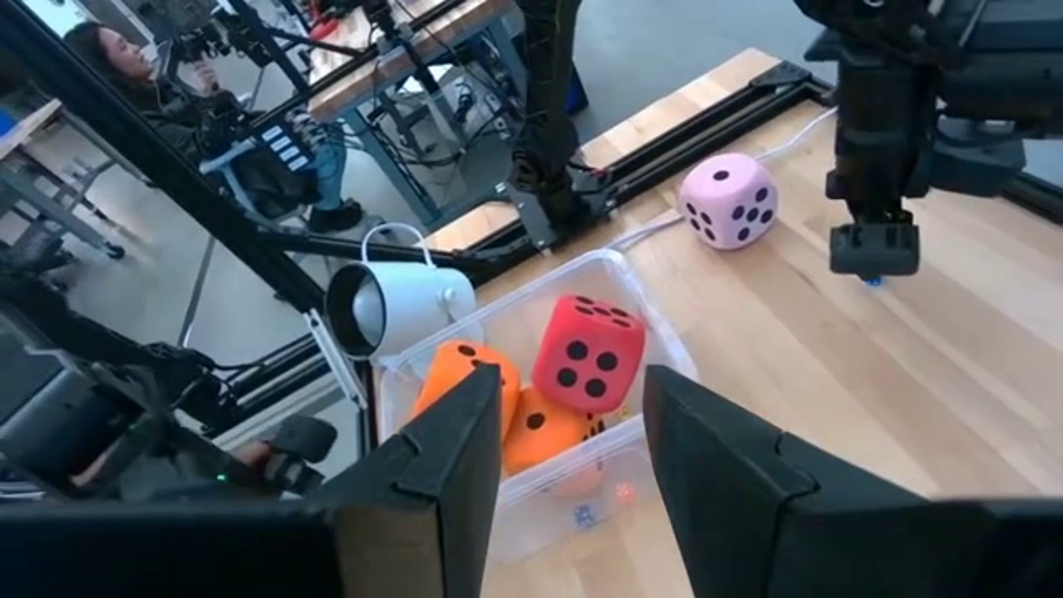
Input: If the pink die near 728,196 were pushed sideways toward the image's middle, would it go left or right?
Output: Left
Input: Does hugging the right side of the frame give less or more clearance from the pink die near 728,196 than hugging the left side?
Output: Less
